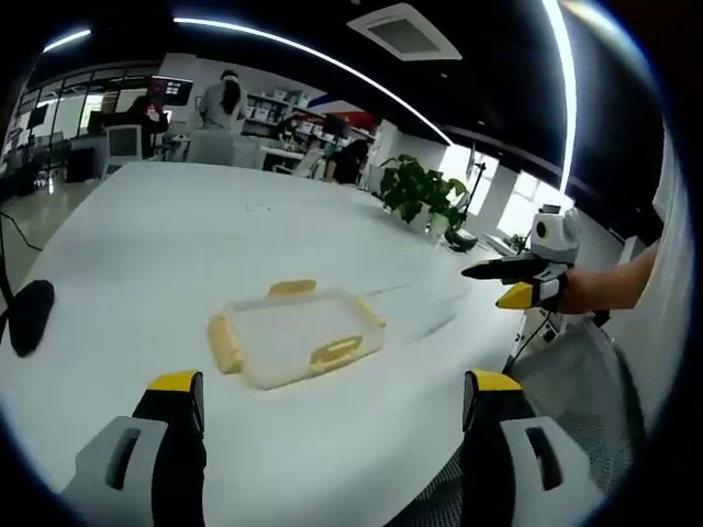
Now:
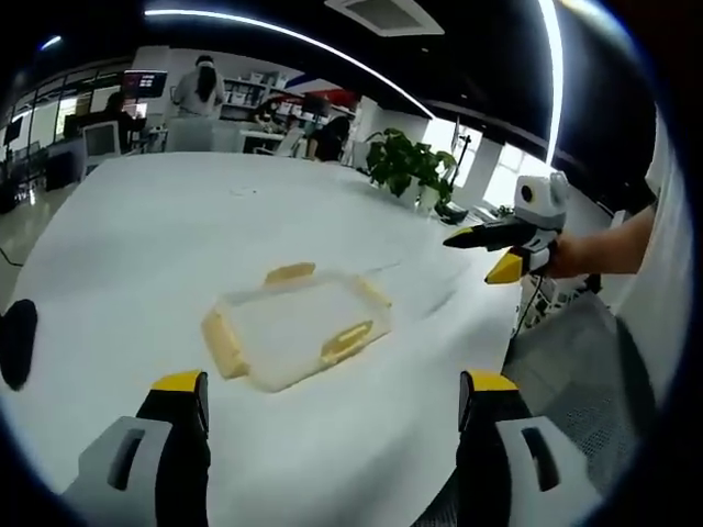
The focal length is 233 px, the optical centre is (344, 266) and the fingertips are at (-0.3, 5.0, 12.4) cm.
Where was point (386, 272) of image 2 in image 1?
[385, 295]
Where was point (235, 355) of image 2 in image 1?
[234, 354]
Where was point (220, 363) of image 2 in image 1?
[219, 360]
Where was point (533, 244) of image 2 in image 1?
[544, 275]
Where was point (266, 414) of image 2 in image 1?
[258, 410]
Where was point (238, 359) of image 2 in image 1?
[236, 358]
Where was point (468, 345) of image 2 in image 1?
[461, 367]
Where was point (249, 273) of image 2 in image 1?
[255, 284]
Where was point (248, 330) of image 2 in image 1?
[248, 333]
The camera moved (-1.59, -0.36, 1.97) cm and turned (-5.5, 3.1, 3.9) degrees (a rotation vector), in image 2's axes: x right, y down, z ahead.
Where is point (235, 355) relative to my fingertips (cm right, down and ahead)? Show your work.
Match in image 1: (234, 354)
Lens distortion: too large to triangulate
Depth by eye ≈ 16.1 cm
Right of the camera ≈ -8.7 cm
Down from the camera ≈ 7.1 cm
From the fingertips = (right, down, depth) - fingertips = (-8.7, 7.1, 16.1) - (-0.3, 5.0, 12.4) = (-8.4, 2.1, 3.7) cm
Between the fingers? no
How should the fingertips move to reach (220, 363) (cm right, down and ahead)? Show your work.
Match in image 1: (219, 360)
Lens distortion: large, but it mostly cancels out here
Without the rotation = (219, 360) rotated by (5.5, -3.1, -3.9) degrees = (213, 346)
Parallax in y = 346 - 363 = -17 px
Pixels from centre = 346 - 266 = 80 px
Depth = (focal length · move down - pixels from centre · move ahead) / parallax = (233 · (-0.36) - 80 · 1.97) / (-17) = (-83.88 - 157.6) / (-17) = -241.48 / (-17) = 14.2 cm
Right of the camera ≈ -9.1 cm
Down from the camera ≈ 7.2 cm
From the fingertips = (right, down, depth) - fingertips = (-9.1, 7.2, 14.2) - (-0.3, 5.0, 12.4) = (-8.8, 2.2, 1.8) cm
Between the fingers? no
